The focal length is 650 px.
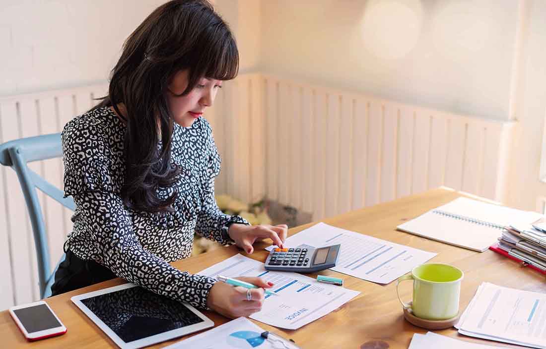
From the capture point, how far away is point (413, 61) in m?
2.46

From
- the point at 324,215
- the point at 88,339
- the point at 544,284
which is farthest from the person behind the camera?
the point at 324,215

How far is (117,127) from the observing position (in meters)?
1.40

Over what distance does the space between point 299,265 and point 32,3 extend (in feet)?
5.20

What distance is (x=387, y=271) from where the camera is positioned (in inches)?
52.7

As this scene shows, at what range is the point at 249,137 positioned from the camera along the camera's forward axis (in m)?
3.06

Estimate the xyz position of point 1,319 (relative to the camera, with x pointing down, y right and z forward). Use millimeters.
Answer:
(257, -479, 1147)

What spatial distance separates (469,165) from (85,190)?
4.84 ft

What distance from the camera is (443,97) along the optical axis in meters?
2.39

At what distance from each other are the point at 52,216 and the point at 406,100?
1.45m

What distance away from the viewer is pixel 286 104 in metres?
2.93

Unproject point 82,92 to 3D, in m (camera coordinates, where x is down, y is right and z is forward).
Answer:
(-0.31, -0.73, 2.48)

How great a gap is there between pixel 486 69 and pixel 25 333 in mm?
1734

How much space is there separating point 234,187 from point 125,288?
1.84m

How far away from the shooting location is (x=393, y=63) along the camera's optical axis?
253cm

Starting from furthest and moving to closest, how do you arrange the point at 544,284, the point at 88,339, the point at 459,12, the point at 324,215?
1. the point at 324,215
2. the point at 459,12
3. the point at 544,284
4. the point at 88,339

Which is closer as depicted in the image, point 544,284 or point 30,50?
point 544,284

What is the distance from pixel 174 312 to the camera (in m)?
1.16

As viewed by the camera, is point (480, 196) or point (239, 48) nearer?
point (480, 196)

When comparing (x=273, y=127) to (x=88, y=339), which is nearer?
(x=88, y=339)

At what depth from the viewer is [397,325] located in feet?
3.70

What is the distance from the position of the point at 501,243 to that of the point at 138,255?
0.78m

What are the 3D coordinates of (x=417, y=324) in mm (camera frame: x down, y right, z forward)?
(259, 248, 1120)
